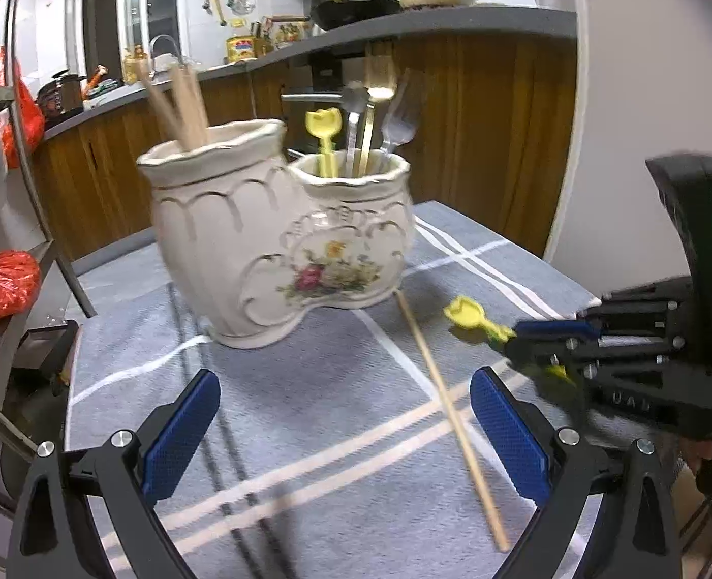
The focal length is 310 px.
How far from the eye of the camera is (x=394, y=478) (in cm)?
13.2

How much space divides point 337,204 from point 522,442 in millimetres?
150

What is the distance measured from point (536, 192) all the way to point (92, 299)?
5.197ft

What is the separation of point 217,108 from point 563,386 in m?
1.60

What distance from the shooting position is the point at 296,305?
0.20 m

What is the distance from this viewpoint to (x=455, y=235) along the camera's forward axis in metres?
0.30

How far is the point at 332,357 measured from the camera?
0.637 ft

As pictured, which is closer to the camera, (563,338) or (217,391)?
(217,391)

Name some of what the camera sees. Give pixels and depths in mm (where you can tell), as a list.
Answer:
- single wooden chopstick [447,410]: 161 mm
- white two-pot ceramic holder [274,237]: 156 mm
- yellow spoon [323,141]: 214 mm
- metal shelf rack [48,255]

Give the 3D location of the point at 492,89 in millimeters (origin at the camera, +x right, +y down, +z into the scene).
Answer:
(218, -312, 384)

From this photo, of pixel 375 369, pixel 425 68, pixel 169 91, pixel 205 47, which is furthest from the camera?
pixel 205 47

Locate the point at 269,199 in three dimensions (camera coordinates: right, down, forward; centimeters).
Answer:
(-4.3, -4.5, 14.8)

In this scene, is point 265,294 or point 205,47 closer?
point 265,294

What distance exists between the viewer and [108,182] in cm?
106.1

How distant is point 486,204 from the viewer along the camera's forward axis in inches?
19.87

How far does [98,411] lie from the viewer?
0.479ft

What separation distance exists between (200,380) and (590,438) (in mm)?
204

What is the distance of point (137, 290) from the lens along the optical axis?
3.522 feet
